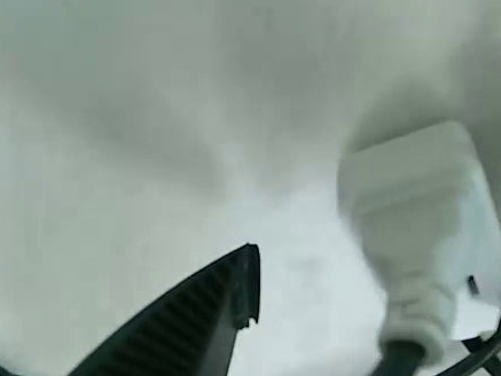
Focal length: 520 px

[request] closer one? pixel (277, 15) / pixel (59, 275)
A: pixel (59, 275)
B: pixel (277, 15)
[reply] B: pixel (277, 15)
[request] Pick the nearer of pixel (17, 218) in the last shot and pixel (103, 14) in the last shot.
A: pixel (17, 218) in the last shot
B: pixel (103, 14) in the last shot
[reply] B: pixel (103, 14) in the last shot
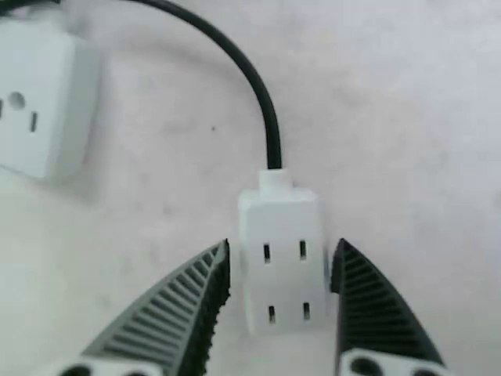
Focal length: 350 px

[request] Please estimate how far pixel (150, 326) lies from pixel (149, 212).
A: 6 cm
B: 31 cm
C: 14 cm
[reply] A: 6 cm
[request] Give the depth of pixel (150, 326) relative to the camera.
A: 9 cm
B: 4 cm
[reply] A: 9 cm
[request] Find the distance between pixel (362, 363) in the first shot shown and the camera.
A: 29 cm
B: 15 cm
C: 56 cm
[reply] B: 15 cm
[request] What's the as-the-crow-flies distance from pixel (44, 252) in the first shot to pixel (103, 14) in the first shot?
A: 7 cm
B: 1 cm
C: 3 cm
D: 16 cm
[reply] A: 7 cm
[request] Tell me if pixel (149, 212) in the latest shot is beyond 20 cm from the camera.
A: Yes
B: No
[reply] B: No
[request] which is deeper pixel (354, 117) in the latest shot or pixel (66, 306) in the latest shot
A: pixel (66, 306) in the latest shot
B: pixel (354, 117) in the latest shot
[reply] A: pixel (66, 306) in the latest shot
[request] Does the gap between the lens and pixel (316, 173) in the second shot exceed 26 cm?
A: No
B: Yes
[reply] A: No
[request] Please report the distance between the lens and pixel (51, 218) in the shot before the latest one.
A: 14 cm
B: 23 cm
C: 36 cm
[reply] A: 14 cm
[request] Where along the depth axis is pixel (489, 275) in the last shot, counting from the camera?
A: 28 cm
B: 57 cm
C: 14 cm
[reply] C: 14 cm
